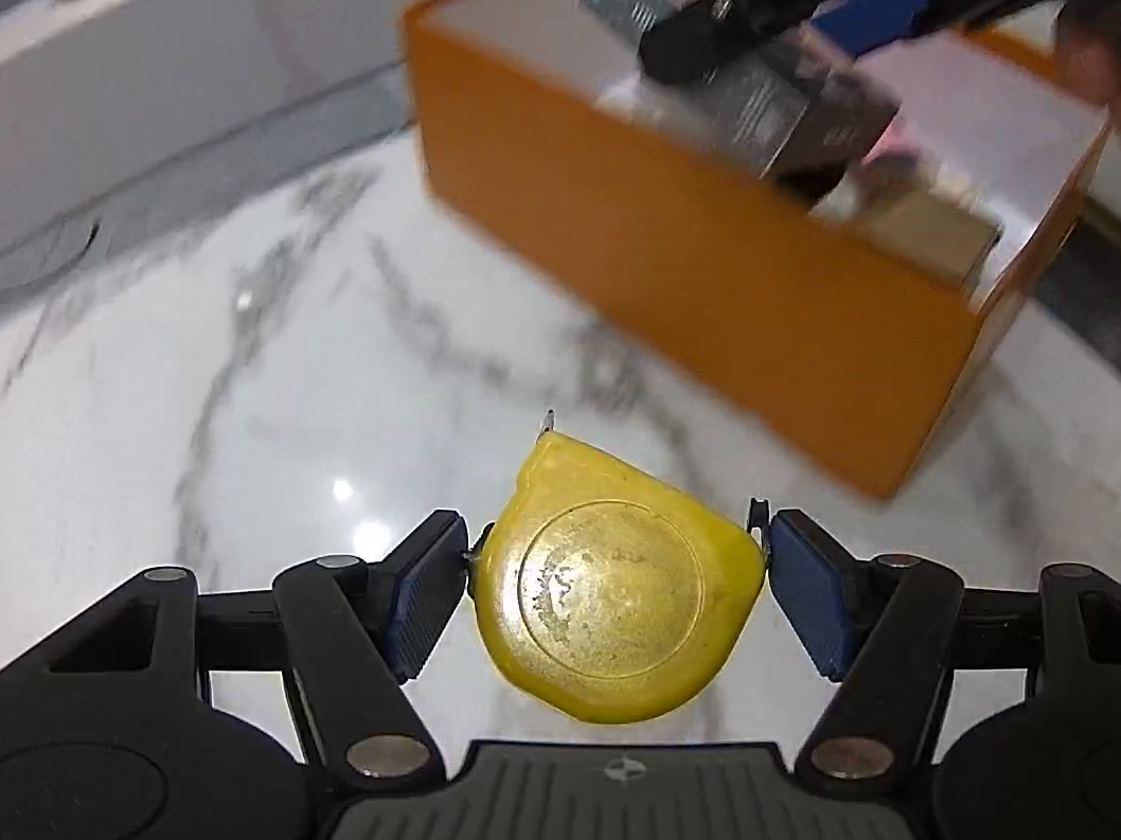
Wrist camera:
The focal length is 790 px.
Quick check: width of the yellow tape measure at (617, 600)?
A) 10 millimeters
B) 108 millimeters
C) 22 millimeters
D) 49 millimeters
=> D) 49 millimeters
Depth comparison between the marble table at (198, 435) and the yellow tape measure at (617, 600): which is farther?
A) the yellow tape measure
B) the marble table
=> B) the marble table
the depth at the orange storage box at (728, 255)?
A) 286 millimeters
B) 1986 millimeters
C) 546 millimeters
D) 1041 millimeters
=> A) 286 millimeters
